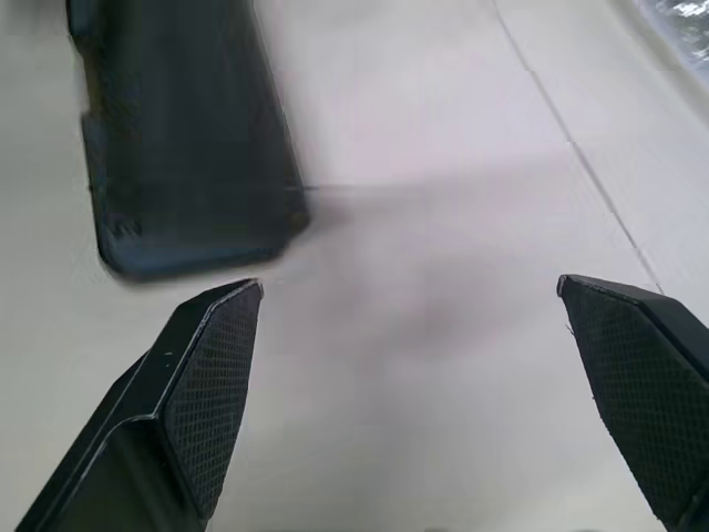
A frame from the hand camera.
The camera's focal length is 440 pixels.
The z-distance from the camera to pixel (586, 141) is 31.6 cm.
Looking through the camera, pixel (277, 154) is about 21.3 cm away.
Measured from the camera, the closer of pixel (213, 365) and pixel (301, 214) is pixel (213, 365).
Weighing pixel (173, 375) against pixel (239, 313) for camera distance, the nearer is pixel (173, 375).
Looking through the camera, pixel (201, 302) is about 7.9 cm away.
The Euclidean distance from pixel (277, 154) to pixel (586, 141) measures 23.4 cm.
